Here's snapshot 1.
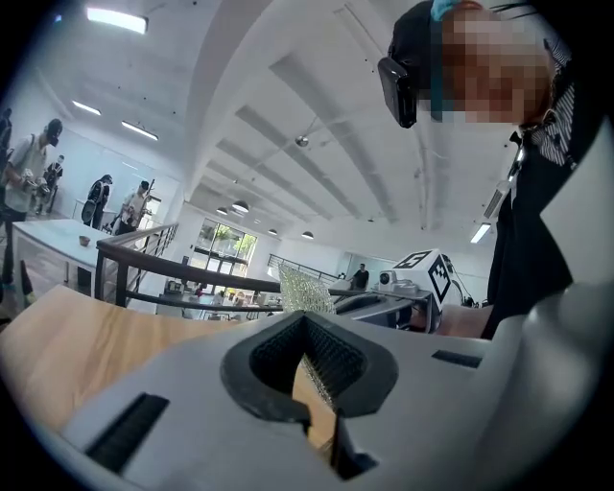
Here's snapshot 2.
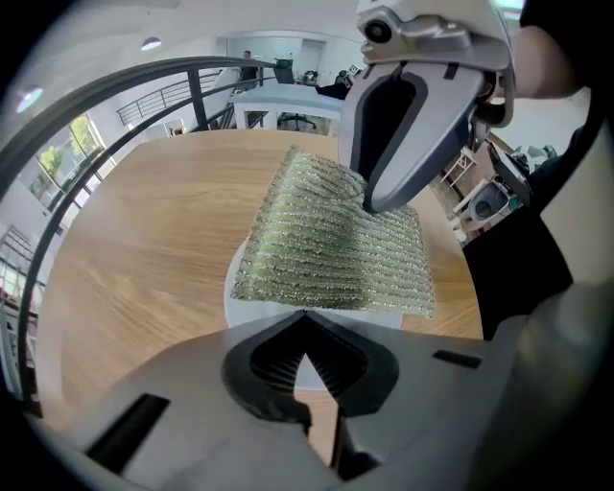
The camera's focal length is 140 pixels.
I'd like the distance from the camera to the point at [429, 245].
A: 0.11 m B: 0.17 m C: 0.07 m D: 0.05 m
B: 0.17 m

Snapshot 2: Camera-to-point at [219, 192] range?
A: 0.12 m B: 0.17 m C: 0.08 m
B: 0.17 m

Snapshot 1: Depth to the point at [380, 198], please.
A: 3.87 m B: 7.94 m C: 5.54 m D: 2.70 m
A: 3.87 m

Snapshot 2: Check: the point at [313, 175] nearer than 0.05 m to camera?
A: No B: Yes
A: No

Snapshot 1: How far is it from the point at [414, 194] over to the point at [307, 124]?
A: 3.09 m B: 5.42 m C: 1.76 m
A: 3.09 m

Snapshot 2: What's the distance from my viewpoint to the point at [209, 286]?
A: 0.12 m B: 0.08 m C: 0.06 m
A: 0.12 m

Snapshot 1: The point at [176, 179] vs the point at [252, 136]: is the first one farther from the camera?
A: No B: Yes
B: Yes

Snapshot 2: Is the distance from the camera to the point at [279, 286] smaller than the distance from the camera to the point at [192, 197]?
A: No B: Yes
B: Yes

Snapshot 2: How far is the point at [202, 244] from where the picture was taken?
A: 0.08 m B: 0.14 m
B: 0.14 m

